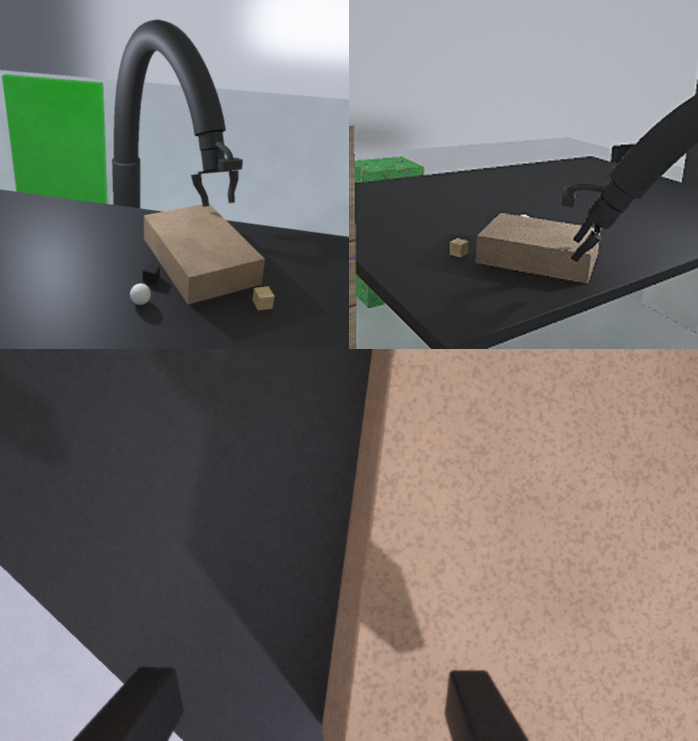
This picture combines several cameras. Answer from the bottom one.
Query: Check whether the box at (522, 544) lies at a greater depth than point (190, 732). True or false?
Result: False
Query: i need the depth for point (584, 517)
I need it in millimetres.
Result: 122 mm
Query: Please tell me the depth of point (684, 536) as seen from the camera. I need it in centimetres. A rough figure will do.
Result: 13 cm
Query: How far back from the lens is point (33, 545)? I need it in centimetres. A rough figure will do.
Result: 16 cm
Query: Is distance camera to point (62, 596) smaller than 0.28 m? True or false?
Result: True
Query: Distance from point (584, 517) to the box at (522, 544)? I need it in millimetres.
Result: 24 mm
